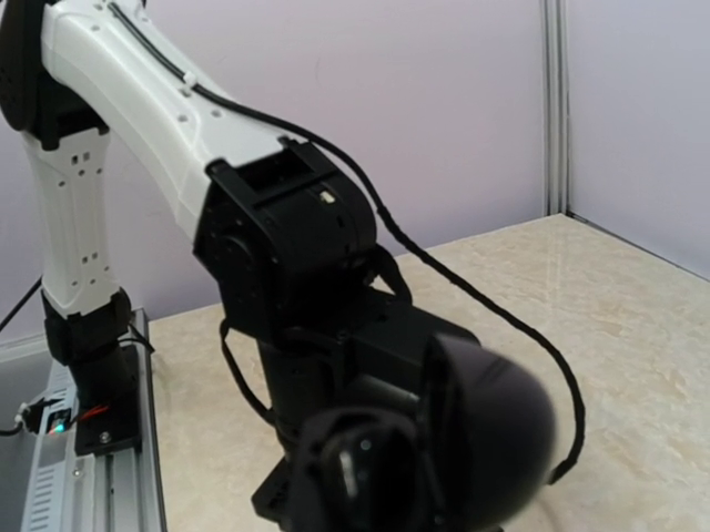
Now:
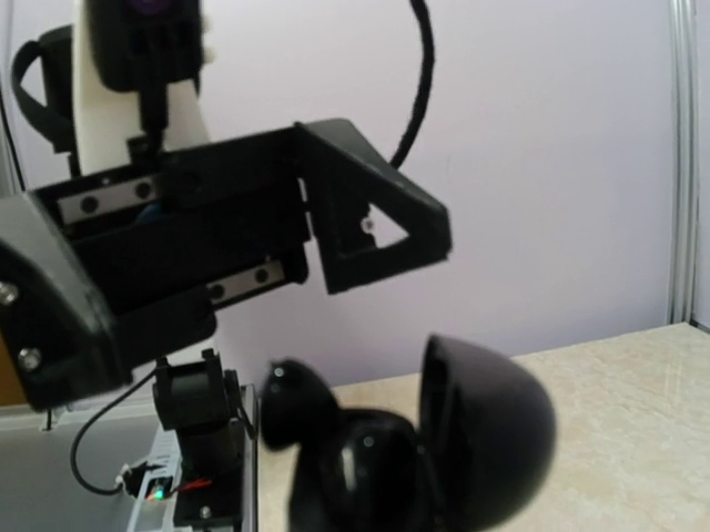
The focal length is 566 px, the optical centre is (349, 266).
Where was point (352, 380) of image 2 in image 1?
hidden
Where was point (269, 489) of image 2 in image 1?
[164, 406]
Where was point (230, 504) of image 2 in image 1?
[128, 427]
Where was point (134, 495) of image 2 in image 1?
[35, 432]
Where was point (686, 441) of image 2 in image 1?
[561, 323]
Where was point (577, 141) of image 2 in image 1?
[445, 41]
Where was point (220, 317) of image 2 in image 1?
[101, 244]
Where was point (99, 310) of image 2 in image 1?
moved
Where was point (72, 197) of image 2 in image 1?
moved
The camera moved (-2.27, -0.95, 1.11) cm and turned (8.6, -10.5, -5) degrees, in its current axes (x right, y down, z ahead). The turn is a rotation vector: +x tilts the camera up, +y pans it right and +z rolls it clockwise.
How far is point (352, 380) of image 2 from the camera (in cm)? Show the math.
Match in image 1: hidden, so can't triangulate
Depth ~ 85.5 cm
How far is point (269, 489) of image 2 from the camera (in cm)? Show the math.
Match in image 1: (164, 406)
Lens distortion: too large to triangulate
Depth ~ 57.6 cm
